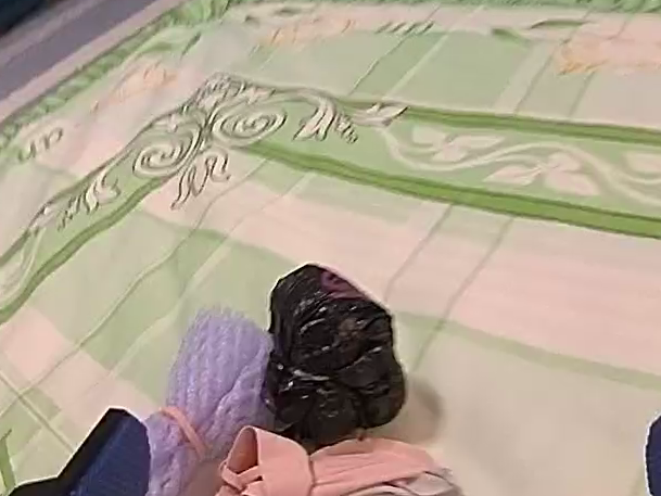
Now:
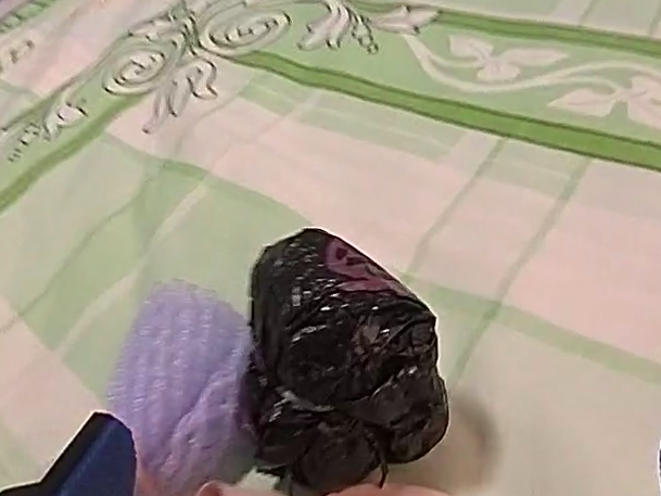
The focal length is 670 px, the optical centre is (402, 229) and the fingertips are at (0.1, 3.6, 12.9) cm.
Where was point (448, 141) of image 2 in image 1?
[410, 209]
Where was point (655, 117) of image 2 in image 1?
[566, 183]
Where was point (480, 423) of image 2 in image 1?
[431, 400]
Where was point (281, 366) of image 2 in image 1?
[293, 350]
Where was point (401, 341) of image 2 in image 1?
[371, 329]
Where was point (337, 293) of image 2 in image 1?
[329, 299]
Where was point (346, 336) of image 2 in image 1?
[335, 326]
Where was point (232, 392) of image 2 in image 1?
[258, 379]
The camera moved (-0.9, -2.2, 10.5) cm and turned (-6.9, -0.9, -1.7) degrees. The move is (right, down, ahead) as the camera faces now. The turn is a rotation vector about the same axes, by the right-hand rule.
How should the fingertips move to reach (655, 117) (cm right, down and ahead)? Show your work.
In image 1: (566, 183)
Lens distortion: too large to triangulate
Depth by eye ≈ 30.0 cm
Right of the camera ≈ 12.1 cm
Down from the camera ≈ -5.3 cm
Offset = (right, down, depth) - fingertips = (12.1, -5.3, 30.0) - (0.1, 3.6, 12.9) = (12.0, -8.9, 17.1) cm
Between the fingers? no
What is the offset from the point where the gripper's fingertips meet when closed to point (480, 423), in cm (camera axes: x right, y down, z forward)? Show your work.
In image 1: (431, 400)
Lens distortion: small
Corrected for the turn = (431, 400) rotated by (6.9, 0.9, 1.7) degrees = (437, 317)
Disparity in y = 317 - 423 = -106 px
Pixels from centre = 317 - 229 = 88 px
Depth = (focal length × move down - pixels from centre × move ahead) / disparity = (670 × (-2.2) - 88 × 10.5) / (-106) = (-1474 - 924) / (-106) = -2398 / (-106) = 22.6 cm
Right of the camera ≈ 2.7 cm
Down from the camera ≈ 6.8 cm
Offset = (right, down, depth) - fingertips = (2.7, 6.8, 22.6) - (0.1, 3.6, 12.9) = (2.6, 3.2, 9.7) cm
Between the fingers? no
